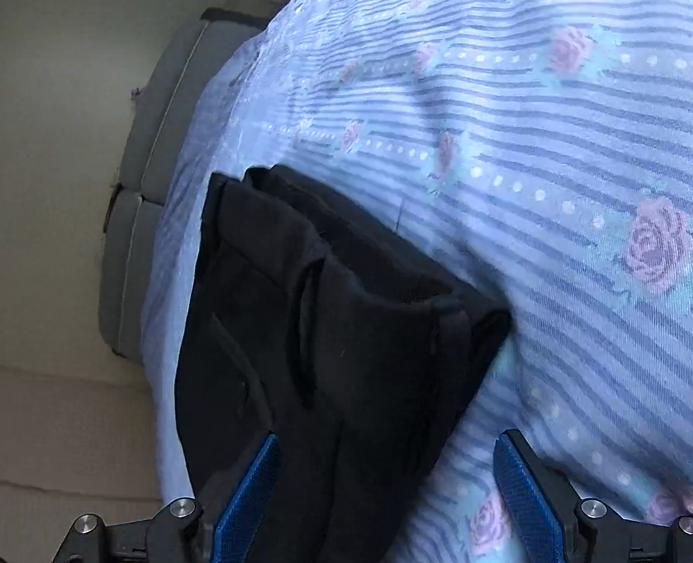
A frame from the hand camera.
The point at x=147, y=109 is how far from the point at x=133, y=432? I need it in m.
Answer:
~1.72 m.
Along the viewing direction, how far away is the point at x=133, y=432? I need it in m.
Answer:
~1.76 m.
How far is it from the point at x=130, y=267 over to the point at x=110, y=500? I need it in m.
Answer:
~1.16 m.
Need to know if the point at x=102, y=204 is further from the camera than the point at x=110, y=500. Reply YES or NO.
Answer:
YES.
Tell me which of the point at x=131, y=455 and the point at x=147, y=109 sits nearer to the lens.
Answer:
The point at x=147, y=109.
